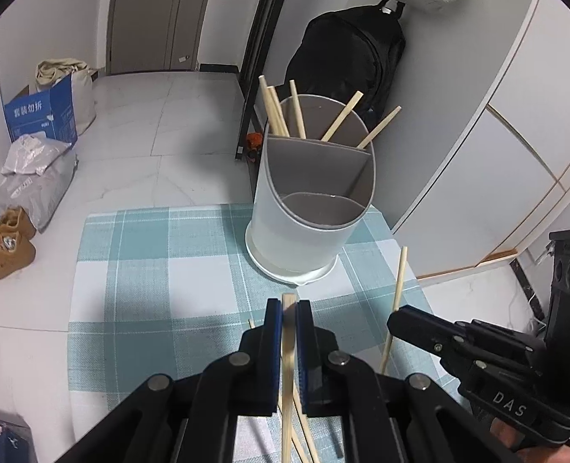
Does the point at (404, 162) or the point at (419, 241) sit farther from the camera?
The point at (419, 241) is more distant.
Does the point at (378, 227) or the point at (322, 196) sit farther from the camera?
The point at (378, 227) is more distant.
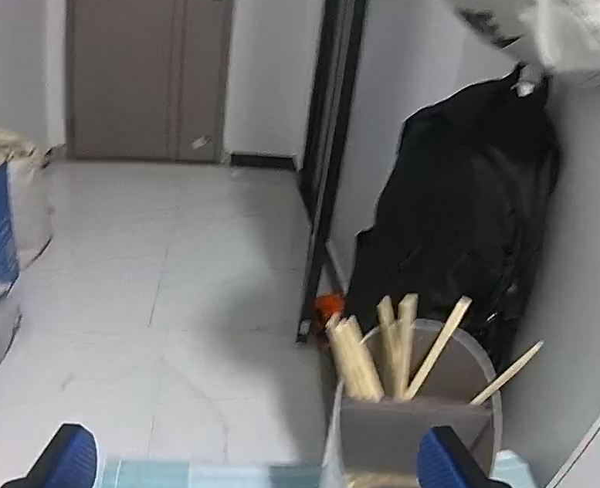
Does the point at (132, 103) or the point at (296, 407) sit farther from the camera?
The point at (132, 103) is more distant.
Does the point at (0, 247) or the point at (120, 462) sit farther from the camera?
The point at (0, 247) is more distant.
